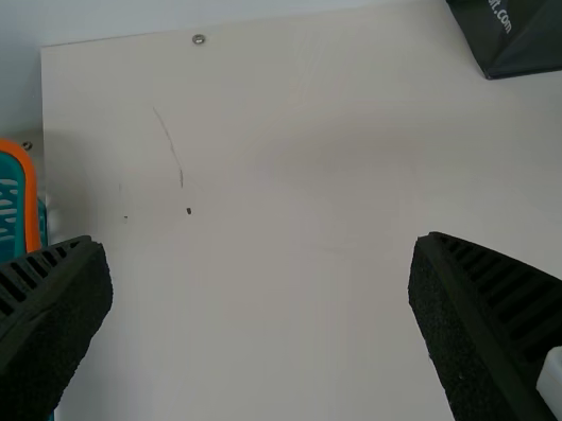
Question: How long would a straight line from the surface at 36,113 to the surface at 341,171 be? (in m)
Answer: 0.405

Question: Which is farther from the spot the photo was taken from, the surface at 36,113 or the surface at 140,104?
Answer: surface at 36,113

Question: Out of the surface at 341,171 and the surface at 403,31, which is closer in?
Answer: surface at 341,171

Question: Report the depth value at the surface at 137,200. (in m)
Answer: 0.395

Question: Quick one: depth of the surface at 193,99? (in m)
Answer: 0.439

Question: Give the depth of the surface at 83,277 relative to the camera. (in m)
Answer: 0.098

Question: Q: distance between the surface at 137,200 and the surface at 403,31? (in m)
Answer: 0.361

